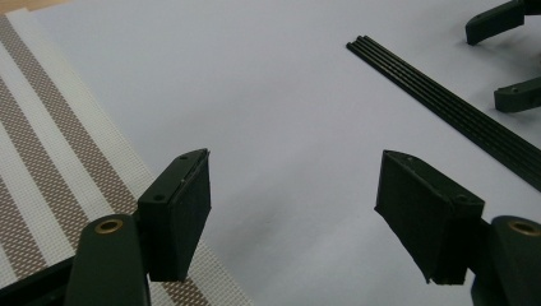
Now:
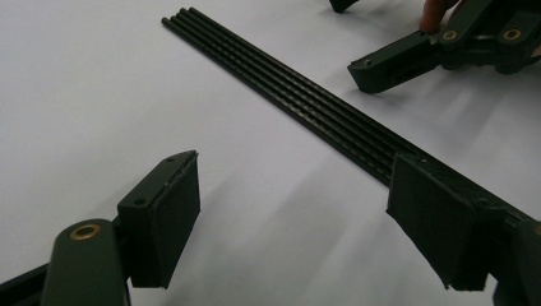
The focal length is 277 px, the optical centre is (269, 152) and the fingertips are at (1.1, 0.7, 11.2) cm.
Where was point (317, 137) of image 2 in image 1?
[467, 138]
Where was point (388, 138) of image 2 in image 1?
[525, 146]
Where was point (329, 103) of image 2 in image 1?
[476, 116]
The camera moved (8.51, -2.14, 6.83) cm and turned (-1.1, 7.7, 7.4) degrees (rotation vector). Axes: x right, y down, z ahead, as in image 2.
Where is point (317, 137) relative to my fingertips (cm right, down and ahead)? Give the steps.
Match in image 1: (467, 138)
Lens distortion: small
Without the rotation = (467, 138) rotated by (1.1, -7.7, -7.4) degrees = (412, 113)
Disparity in x = 412 - 317 = 95 px
Pixels from centre = 412 - 269 = 143 px
Depth = (focal length * move right - pixels from centre * move ahead) / disparity = (277 * 8.51 - 143 * 6.83) / 95 = (2357.27 - 976.69) / 95 = 1380.58 / 95 = 14.5 cm
Right of the camera = (x - centre x) * depth / focal length = (317 - 269) * 14.5 / 277 = 2.5 cm
Down from the camera = (y - centre y) * depth / focal length = (137 - 152) * 14.5 / 277 = -0.8 cm
From the fingertips = (right, down, depth) - fingertips = (2.5, -0.8, 14.5) - (1.1, 0.7, 11.2) = (1.4, -1.5, 3.3) cm
Between the fingers? no
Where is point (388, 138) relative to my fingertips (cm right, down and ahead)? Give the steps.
Match in image 1: (525, 146)
Lens distortion: small
Without the rotation = (525, 146) rotated by (1.1, -7.7, -7.4) degrees = (461, 114)
Disparity in x = 461 - 388 = 73 px
Pixels from centre = 461 - 269 = 192 px
Depth = (focal length * move right - pixels from centre * move ahead) / disparity = (277 * 8.51 - 192 * 6.83) / 73 = (2357.27 - 1311.36) / 73 = 1045.91 / 73 = 14.3 cm
Right of the camera = (x - centre x) * depth / focal length = (388 - 269) * 14.3 / 277 = 6.1 cm
Down from the camera = (y - centre y) * depth / focal length = (138 - 152) * 14.3 / 277 = -0.7 cm
From the fingertips = (right, down, depth) - fingertips = (6.1, -0.7, 14.3) - (1.1, 0.7, 11.2) = (5.0, -1.4, 3.1) cm
Between the fingers? no
